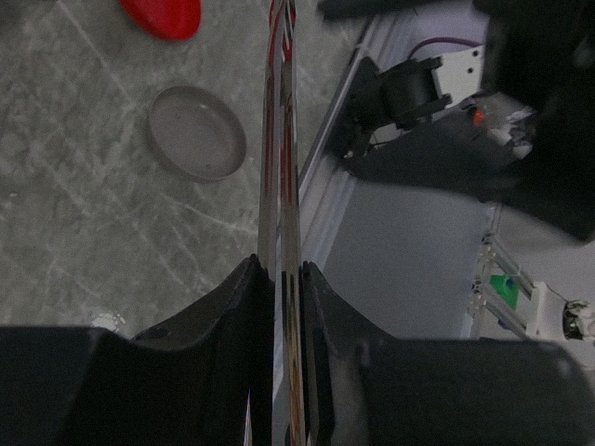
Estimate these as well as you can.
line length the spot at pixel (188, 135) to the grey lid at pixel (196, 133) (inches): 0.4
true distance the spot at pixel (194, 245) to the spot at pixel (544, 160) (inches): 13.1
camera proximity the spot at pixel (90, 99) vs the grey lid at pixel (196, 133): spot at pixel (90, 99)
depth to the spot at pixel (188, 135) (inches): 15.7
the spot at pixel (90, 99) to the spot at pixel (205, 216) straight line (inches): 6.4
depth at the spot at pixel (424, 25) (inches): 28.4
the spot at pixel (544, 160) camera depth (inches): 7.0
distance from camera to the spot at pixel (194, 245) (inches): 16.0
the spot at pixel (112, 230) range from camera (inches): 14.0
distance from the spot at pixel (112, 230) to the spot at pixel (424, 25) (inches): 27.5
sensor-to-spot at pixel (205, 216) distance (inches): 16.4
